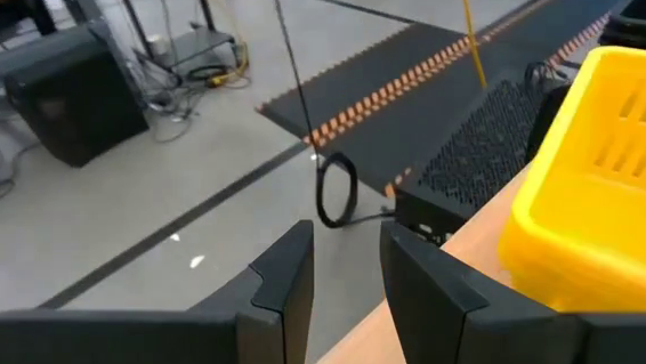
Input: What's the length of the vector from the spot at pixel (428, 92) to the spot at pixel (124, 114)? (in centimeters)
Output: 167.4 cm
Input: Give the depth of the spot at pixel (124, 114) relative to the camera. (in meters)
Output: 2.018 m
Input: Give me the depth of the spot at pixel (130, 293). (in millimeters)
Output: 1374 mm
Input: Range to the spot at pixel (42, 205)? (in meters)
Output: 1.781 m
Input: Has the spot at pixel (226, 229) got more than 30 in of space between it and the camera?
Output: yes
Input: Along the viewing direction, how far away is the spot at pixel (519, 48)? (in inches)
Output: 83.4 in
